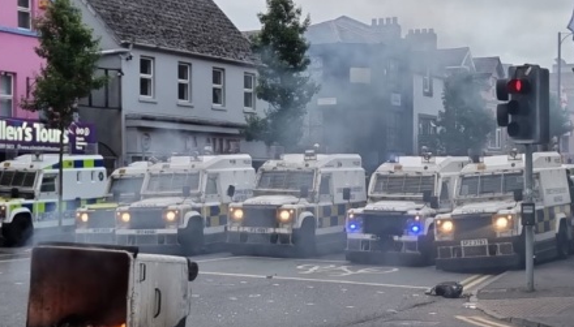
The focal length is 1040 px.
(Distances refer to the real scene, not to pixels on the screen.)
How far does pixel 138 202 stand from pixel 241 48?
16.5m

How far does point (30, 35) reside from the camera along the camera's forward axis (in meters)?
31.7

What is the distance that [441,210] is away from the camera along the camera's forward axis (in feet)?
75.5

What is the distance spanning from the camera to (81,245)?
11.1 m

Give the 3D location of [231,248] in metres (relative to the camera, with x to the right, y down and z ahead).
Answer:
(-1.34, 2.05, 25.20)

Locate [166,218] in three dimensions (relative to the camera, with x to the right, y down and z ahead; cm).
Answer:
(-284, 129, 2461)

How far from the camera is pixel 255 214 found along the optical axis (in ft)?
80.7

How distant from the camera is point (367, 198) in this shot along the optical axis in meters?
24.9

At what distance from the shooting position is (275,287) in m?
18.3

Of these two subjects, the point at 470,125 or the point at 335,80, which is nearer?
the point at 335,80

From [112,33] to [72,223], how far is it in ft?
30.6

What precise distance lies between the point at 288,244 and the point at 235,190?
9.26 ft

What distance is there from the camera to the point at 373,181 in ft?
79.8

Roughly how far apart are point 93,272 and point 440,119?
3203 centimetres

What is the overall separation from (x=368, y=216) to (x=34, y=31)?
1388 cm

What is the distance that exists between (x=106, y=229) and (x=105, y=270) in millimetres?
14508

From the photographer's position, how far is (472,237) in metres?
20.8

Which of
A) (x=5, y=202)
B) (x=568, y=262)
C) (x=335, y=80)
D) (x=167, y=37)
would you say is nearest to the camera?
(x=568, y=262)

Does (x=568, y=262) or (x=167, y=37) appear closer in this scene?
(x=568, y=262)

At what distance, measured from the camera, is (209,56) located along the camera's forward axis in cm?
3827

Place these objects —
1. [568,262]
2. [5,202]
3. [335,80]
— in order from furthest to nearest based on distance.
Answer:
[335,80] > [5,202] > [568,262]

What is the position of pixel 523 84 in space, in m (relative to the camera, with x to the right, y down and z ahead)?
(3.71, -1.25, 16.22)

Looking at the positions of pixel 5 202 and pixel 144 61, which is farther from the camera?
pixel 144 61
